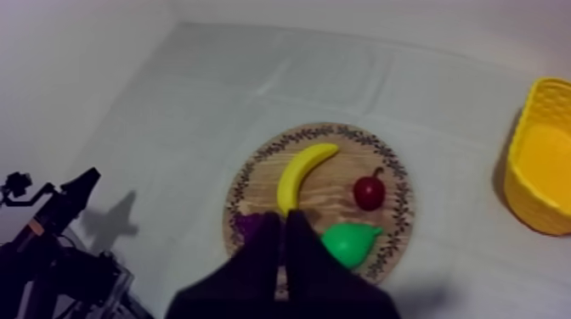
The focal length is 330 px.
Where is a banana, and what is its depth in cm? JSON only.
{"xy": [308, 159], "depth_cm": 52.2}
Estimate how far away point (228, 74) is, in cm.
73.4
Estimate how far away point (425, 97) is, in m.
0.556
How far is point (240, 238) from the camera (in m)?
0.508
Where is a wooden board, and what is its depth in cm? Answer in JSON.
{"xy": [365, 154], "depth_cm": 52.4}
